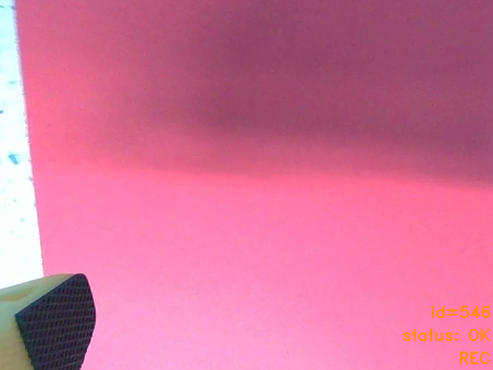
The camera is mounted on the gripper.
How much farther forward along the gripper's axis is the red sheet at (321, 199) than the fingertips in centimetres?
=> Roughly 4.7 centimetres.
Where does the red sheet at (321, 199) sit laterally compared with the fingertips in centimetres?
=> 0.9 centimetres to the right.
